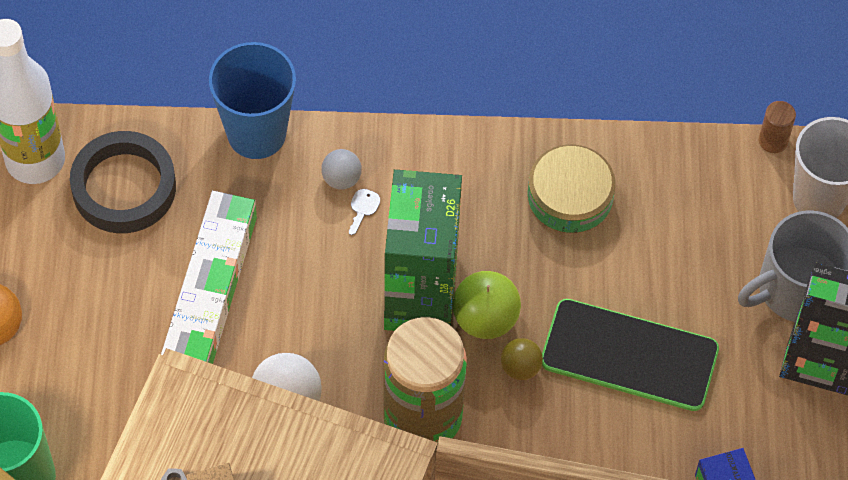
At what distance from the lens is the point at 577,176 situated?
8.112ft

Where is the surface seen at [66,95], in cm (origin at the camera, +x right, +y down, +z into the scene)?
(-47.6, -19.2, 336.0)

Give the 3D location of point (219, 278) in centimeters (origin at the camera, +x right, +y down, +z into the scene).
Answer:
(-19.5, 3.7, 241.0)

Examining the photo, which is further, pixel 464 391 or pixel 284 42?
pixel 284 42

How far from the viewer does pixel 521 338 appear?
2.394 meters

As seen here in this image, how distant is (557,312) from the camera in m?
2.433

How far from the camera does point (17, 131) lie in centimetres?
240.7

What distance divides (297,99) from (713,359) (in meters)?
1.093

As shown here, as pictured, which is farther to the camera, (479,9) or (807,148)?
(479,9)

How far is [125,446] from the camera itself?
214.1cm

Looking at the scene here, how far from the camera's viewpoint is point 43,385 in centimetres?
239.7

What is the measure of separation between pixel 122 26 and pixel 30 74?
1.064 metres

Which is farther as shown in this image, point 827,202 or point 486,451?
point 827,202

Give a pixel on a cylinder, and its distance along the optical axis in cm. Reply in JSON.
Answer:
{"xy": [777, 126], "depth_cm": 248.1}

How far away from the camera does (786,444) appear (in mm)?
2382

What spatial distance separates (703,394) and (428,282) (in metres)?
0.290

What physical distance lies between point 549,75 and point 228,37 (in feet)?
1.431

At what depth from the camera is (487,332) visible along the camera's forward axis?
239.1cm
